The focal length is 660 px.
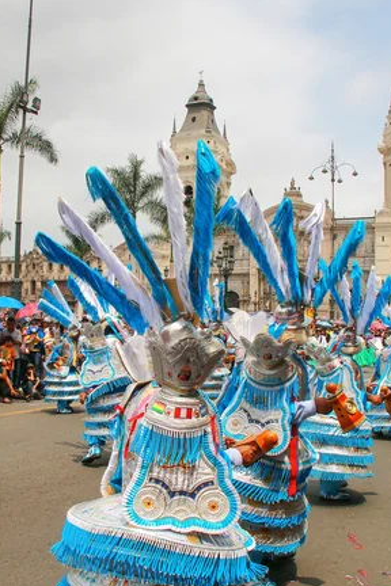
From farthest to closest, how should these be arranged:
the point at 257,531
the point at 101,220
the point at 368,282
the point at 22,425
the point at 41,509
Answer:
the point at 101,220, the point at 22,425, the point at 368,282, the point at 41,509, the point at 257,531

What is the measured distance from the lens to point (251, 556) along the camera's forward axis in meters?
4.28

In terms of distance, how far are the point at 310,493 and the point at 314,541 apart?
5.60ft

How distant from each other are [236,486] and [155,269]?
6.44ft

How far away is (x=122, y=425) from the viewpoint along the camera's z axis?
121 inches

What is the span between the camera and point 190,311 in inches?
114

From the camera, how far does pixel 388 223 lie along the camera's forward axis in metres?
59.7

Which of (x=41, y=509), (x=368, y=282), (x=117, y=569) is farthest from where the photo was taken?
(x=368, y=282)

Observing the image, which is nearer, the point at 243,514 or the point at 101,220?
the point at 243,514

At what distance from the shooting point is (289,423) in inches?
168

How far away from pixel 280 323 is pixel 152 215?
2469 centimetres

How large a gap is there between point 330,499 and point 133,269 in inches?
168

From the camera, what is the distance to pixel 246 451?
10.5 feet

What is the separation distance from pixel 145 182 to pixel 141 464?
27.0 metres

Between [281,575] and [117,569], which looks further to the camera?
[281,575]

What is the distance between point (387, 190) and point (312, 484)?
188 feet

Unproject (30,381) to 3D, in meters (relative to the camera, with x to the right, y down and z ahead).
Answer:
(-3.68, 1.98, 14.71)

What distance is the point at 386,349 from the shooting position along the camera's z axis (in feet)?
36.0

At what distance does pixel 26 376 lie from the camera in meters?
14.7

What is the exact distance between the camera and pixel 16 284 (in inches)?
682

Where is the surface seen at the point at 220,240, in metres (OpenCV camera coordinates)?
(2.30, -4.76, 60.49)

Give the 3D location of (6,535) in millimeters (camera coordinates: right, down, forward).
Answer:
(-1529, 1957, 5286)
